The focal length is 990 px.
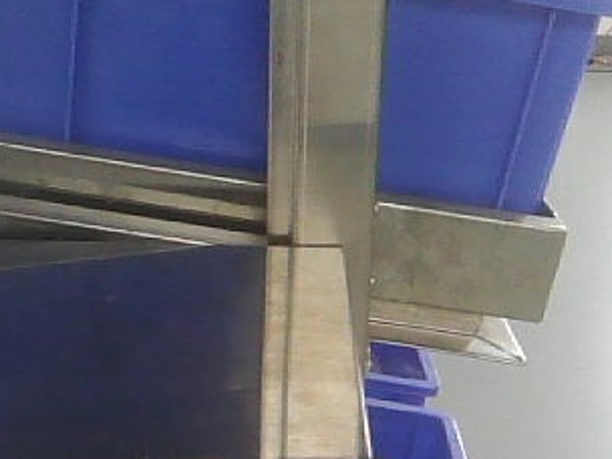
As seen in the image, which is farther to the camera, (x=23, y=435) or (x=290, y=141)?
(x=290, y=141)

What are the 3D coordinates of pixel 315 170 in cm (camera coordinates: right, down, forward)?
(0.6, -3.4, 57.1)

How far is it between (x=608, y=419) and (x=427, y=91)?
4.277 ft

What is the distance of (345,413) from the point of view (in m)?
0.41

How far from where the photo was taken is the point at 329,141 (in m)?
0.56

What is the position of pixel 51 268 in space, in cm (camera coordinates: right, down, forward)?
(-14.3, 2.2, 55.2)

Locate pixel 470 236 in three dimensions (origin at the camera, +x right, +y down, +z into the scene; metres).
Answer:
(0.104, 0.005, 0.631)

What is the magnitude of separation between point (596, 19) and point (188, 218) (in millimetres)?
276

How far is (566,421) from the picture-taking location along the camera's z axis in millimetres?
1760

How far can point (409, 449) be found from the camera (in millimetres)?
1159

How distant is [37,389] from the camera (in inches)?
16.58

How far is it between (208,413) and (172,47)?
28.6 centimetres

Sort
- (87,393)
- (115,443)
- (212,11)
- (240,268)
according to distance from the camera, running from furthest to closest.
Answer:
1. (212,11)
2. (240,268)
3. (87,393)
4. (115,443)

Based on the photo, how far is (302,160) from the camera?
56.9 cm

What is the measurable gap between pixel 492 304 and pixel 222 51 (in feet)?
0.78

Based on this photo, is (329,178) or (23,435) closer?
(23,435)

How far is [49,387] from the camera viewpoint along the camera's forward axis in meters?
0.42

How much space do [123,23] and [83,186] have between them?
10.4 cm

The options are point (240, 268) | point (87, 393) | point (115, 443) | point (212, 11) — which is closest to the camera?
point (115, 443)

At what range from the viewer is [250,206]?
62.4cm

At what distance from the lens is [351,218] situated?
1.902ft

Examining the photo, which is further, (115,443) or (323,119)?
(323,119)

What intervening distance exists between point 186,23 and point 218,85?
0.04m
